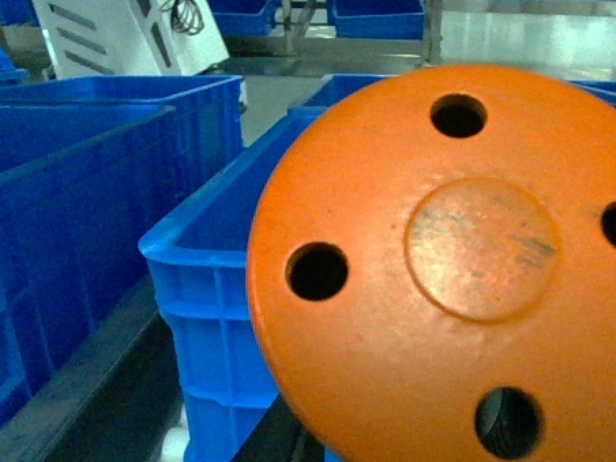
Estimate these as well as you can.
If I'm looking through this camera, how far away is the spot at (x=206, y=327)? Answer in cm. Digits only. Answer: 26.3
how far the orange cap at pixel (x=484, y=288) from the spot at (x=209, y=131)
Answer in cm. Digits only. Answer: 86.4
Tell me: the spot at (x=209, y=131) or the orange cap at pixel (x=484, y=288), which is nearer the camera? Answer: orange cap at pixel (x=484, y=288)
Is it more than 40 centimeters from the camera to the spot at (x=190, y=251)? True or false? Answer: false
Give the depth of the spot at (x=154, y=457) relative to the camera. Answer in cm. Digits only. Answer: 38.6
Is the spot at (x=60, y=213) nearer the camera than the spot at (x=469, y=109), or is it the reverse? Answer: spot at (x=469, y=109)
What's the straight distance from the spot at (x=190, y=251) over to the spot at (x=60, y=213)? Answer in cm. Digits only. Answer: 22.9
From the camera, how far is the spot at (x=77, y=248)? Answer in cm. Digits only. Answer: 45.9
